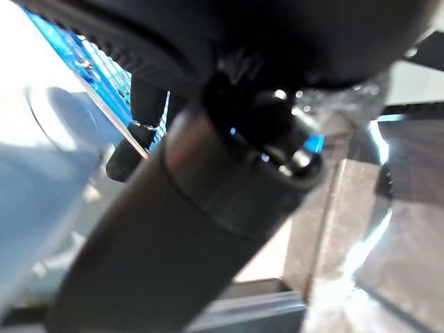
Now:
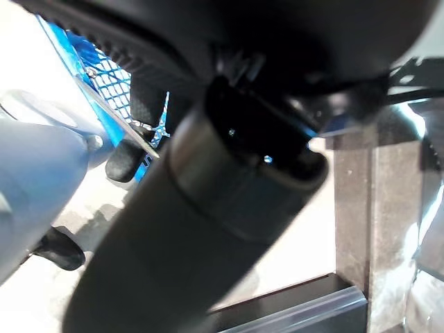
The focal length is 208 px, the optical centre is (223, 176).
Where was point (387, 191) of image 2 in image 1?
[344, 203]
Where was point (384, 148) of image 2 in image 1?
[351, 161]
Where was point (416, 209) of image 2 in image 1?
[363, 229]
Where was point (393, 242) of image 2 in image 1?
[338, 254]
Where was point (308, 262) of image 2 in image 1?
[257, 261]
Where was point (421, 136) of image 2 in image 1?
[382, 163]
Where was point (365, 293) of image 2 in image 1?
[303, 300]
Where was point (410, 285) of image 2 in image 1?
[346, 301]
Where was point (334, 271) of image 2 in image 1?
[280, 277]
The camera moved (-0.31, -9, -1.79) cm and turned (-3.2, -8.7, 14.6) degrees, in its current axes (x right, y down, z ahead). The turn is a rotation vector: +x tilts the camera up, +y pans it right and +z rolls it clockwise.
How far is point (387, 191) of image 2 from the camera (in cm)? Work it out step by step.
Match in image 1: (344, 203)
Lens distortion: small
Without the rotation = (344, 203) rotated by (3.2, 8.7, -14.6) degrees = (392, 155)
Disparity in y = 155 − 191 = -36 px
Pixels from centre = 155 − 176 = -21 px
Depth = (focal length × move down − pixels from centre × move ahead) / disparity = (208 × (-9) − (-21) × (-1.79)) / (-36) = (-1872 − 37.59) / (-36) = -1909.59 / (-36) = 53.0 cm
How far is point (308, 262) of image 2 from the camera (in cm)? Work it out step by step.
Match in image 1: (257, 261)
Lens distortion: small
Without the rotation = (257, 261) rotated by (3.2, 8.7, -14.6) degrees = (309, 236)
Disparity in y = 236 − 262 = -26 px
Pixels from centre = 236 − 176 = 60 px
Depth = (focal length × move down − pixels from centre × move ahead) / disparity = (208 × (-9) − 60 × (-1.79)) / (-26) = (-1872 − (-107.4)) / (-26) = -1764.6 / (-26) = 67.9 cm
